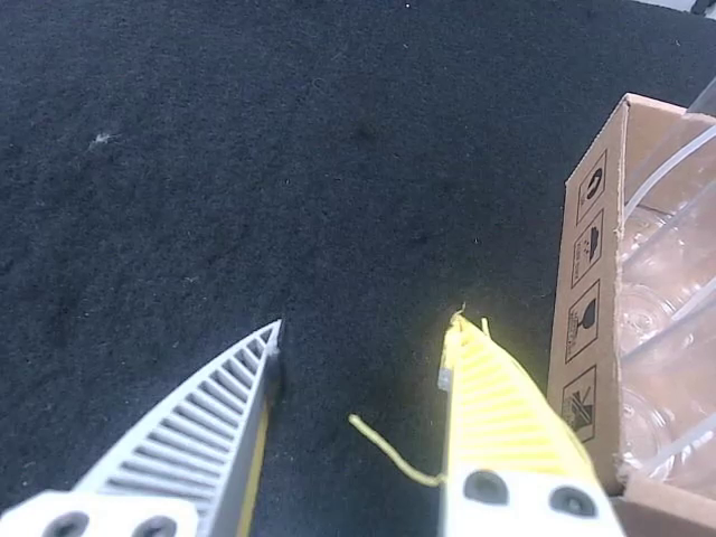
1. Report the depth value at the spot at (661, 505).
11.6 centimeters
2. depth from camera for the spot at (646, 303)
19.9 centimeters
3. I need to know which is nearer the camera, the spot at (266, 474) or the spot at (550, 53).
the spot at (266, 474)
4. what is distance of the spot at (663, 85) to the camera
29.4 centimeters
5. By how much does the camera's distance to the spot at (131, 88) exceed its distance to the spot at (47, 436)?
8.4 centimeters
